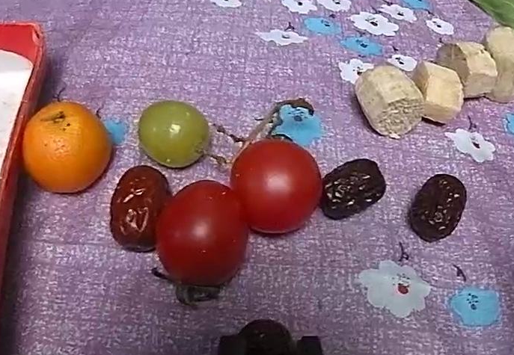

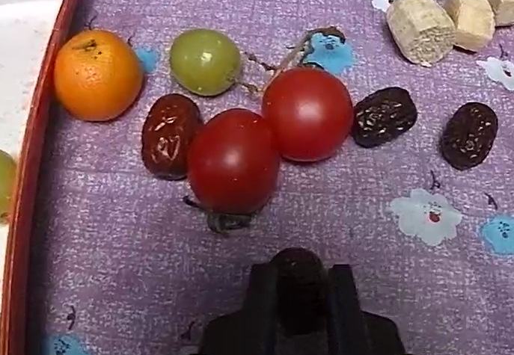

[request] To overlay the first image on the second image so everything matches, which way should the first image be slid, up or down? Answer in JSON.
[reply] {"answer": "up"}
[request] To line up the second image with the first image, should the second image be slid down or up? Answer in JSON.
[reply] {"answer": "down"}
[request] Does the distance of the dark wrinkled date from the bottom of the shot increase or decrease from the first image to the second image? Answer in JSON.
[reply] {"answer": "increase"}
